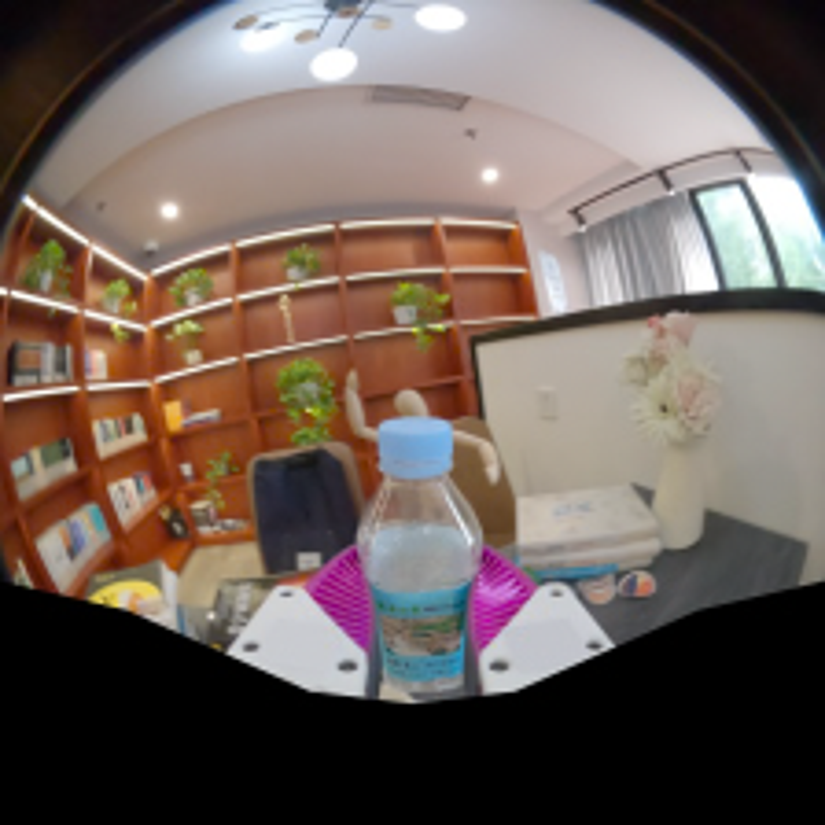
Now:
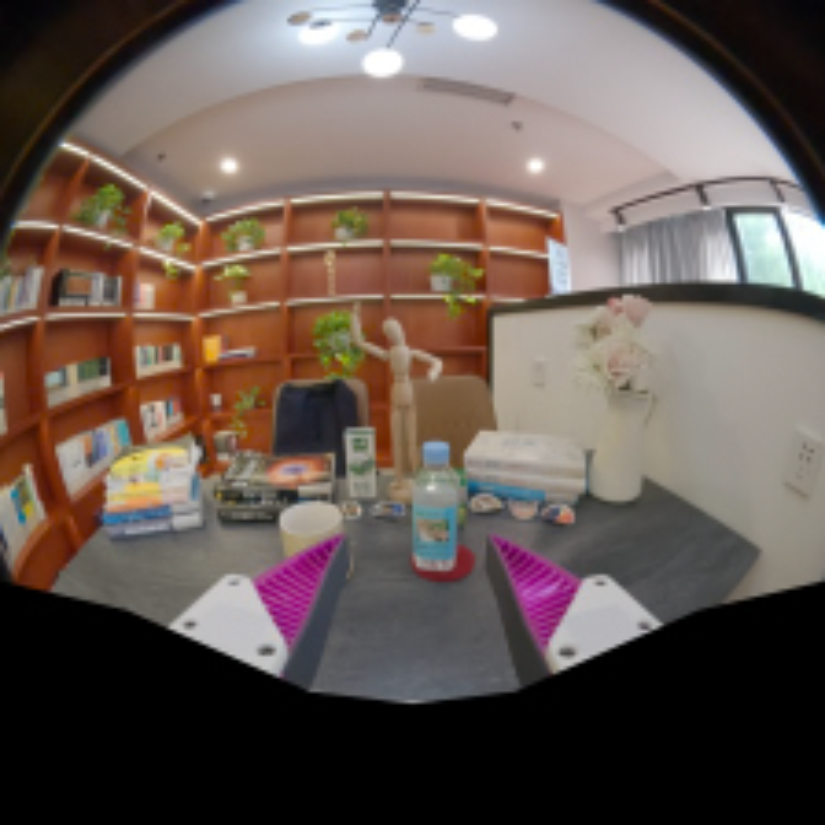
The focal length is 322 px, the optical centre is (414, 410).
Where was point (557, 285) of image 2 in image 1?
[556, 302]
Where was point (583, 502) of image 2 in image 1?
[658, 561]
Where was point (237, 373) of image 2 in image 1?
[204, 440]
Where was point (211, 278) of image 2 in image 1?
[163, 337]
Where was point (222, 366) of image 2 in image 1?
[187, 434]
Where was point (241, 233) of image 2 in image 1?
[188, 285]
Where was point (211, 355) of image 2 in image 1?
[174, 422]
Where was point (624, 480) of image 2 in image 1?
[690, 522]
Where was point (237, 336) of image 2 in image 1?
[198, 399]
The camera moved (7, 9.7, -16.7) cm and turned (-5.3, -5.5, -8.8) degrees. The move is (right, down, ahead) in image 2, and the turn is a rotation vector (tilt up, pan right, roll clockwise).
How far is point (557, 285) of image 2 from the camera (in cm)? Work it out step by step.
Match in image 1: (556, 302)
Lens distortion: too large to triangulate
Estimated depth ≈ 96.2 cm
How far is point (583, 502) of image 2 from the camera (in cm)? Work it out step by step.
Match in image 1: (658, 561)
Lens distortion: too large to triangulate
Estimated depth ≈ 51.7 cm
